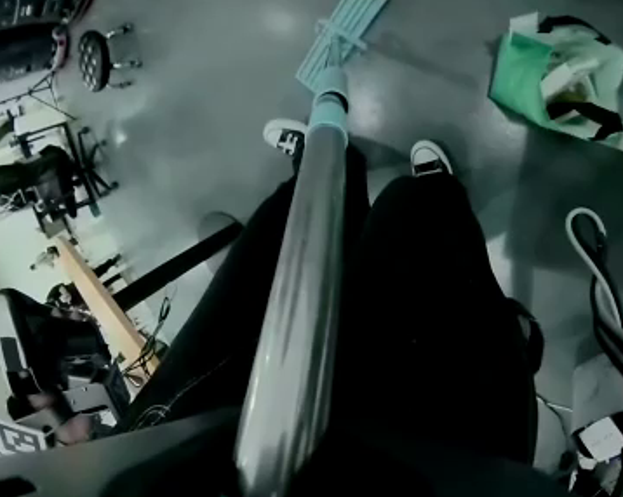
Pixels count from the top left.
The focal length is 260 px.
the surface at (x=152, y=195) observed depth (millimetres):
1643
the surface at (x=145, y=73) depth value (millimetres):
1108
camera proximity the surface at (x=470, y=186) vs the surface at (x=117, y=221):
surface at (x=470, y=186)
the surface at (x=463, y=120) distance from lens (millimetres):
640
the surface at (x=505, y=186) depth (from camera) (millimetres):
658
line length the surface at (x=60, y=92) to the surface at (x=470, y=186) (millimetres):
3388
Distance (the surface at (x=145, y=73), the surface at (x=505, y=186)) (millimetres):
1656
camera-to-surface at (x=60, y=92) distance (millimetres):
1735
